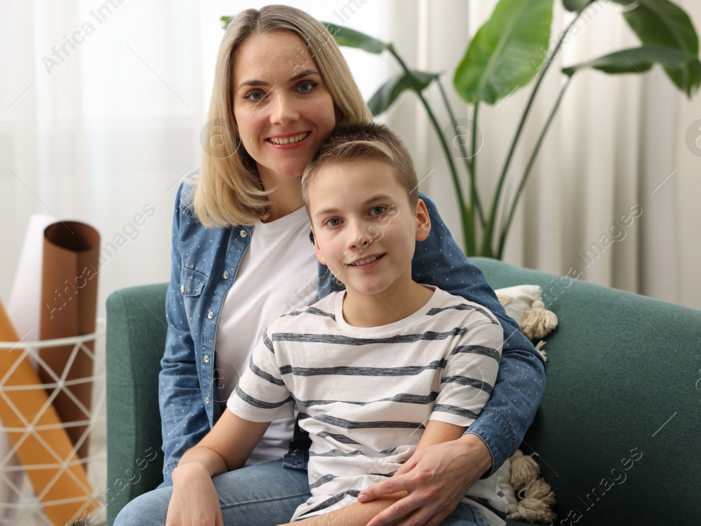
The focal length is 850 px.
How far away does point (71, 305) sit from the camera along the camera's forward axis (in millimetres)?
2050

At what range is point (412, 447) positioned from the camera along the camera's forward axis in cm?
109

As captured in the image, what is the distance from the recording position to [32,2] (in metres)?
2.30

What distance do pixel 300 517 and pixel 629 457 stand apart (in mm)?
518

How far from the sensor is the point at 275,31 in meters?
1.24

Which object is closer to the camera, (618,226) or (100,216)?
(100,216)

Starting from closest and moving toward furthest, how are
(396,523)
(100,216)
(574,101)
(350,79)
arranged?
(396,523) < (350,79) < (100,216) < (574,101)

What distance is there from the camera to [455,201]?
9.26 ft

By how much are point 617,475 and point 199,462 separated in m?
0.63

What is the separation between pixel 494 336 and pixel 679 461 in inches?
13.9

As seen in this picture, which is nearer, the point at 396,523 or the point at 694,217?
the point at 396,523

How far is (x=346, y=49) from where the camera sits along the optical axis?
273 cm

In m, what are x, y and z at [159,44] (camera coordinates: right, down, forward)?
(-0.55, -0.64, 2.46)

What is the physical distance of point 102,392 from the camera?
2.27 metres

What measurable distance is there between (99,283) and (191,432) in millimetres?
1307

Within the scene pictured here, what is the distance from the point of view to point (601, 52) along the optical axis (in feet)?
9.85

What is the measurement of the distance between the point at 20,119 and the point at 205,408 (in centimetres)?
137

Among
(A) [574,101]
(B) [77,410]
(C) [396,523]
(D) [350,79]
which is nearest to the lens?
(C) [396,523]

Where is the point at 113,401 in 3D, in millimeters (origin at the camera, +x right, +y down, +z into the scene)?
(-406, 237, 1448)

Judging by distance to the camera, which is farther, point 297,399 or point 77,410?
point 77,410

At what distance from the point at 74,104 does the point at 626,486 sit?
5.93 ft

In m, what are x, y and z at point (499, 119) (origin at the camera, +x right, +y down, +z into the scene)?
(0.51, -0.49, 2.89)

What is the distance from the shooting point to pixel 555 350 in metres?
1.43
